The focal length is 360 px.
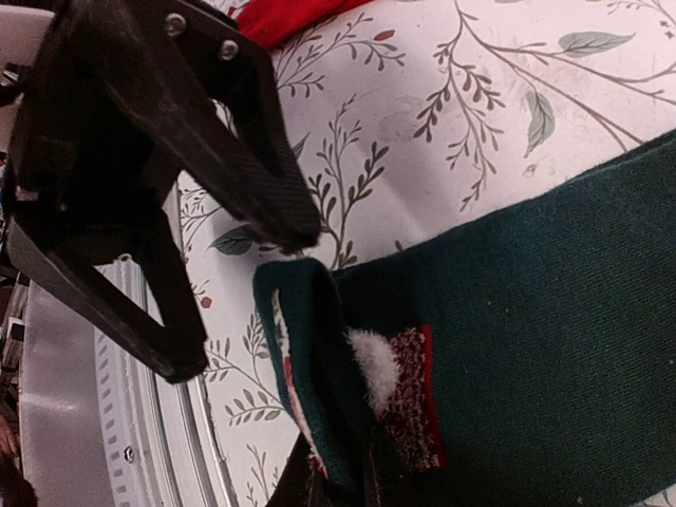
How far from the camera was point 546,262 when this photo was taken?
83 millimetres

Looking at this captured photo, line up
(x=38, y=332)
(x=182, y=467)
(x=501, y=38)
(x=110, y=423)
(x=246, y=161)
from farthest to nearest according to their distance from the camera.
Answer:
(x=38, y=332) → (x=110, y=423) → (x=182, y=467) → (x=501, y=38) → (x=246, y=161)

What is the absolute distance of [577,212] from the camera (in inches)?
3.19

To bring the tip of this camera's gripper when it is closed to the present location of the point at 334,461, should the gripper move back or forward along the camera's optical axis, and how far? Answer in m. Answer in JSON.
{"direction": "back", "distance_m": 0.025}

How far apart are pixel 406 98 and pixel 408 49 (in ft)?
0.100

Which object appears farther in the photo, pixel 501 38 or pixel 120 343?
pixel 501 38

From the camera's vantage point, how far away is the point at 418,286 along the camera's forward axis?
4.03 inches

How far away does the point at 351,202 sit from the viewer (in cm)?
13.3

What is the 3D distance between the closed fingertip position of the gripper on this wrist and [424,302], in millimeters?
44

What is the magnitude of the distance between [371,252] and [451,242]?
3.0 centimetres

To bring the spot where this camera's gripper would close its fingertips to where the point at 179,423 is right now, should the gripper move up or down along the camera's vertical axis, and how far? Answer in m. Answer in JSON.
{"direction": "down", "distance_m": 0.032}

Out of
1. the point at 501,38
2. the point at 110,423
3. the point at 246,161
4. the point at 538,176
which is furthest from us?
the point at 110,423

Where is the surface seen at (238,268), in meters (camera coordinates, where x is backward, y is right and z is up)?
(-0.157, -0.046, -0.008)

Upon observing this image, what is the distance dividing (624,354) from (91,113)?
0.512ft

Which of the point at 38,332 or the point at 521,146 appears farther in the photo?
the point at 38,332

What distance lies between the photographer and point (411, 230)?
11.6 centimetres

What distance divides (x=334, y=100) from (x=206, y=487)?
7.34 inches

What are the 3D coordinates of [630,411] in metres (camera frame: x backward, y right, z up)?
(-0.060, 0.069, -0.038)

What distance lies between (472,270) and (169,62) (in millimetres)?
90

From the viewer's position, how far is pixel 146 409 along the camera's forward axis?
16.8cm

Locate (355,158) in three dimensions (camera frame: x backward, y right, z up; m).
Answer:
(-0.138, 0.006, 0.036)

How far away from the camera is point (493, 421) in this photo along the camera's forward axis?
0.079 meters

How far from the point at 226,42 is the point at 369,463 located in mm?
115

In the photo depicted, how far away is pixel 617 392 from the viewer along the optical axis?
2.50 inches

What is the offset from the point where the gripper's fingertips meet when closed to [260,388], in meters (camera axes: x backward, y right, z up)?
(-0.037, -0.032, -0.001)

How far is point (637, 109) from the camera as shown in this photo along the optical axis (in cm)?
8.1

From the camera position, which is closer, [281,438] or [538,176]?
[538,176]
